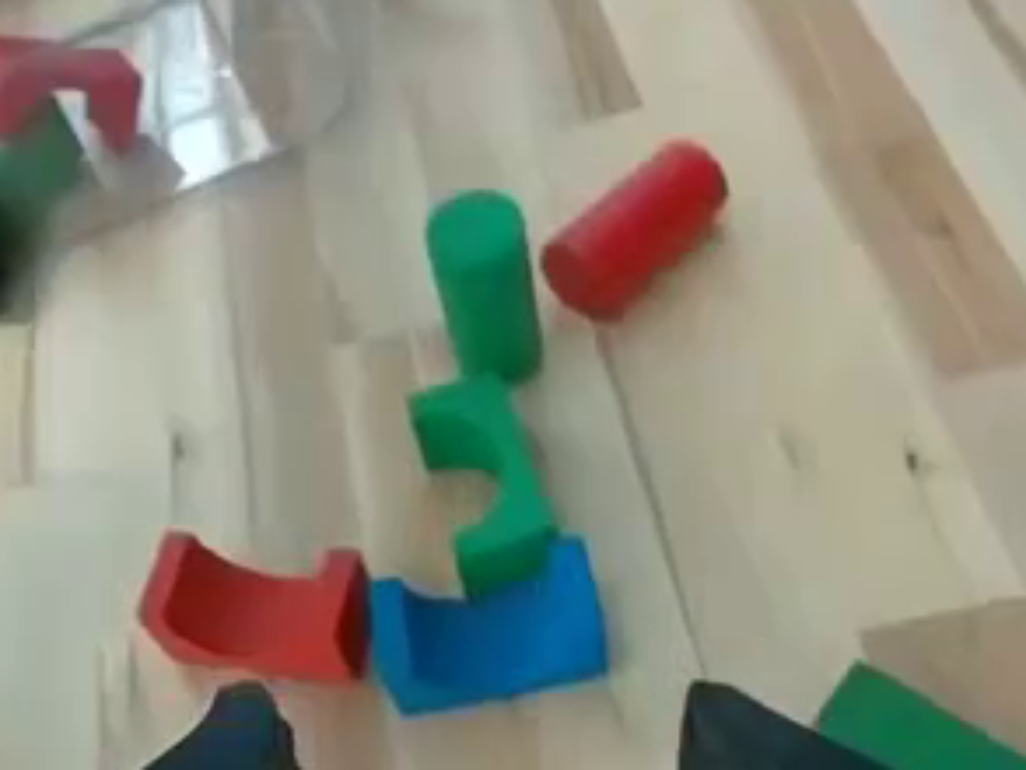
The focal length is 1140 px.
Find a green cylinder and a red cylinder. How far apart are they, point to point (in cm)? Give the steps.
Green cylinder: at (477, 229), depth ≈ 33.2 cm
Red cylinder: at (646, 222), depth ≈ 36.8 cm
Gap in the image plane ≈ 5.9 cm
Depth gap = 36.8 − 33.2 = 3.6 cm
Total distance = √(gap in the image plane² + depth gap²) = √(5.9² + 3.6²) = 6.9 cm
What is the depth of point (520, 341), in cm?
35.9
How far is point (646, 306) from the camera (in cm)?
38.1
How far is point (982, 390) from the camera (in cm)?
33.8
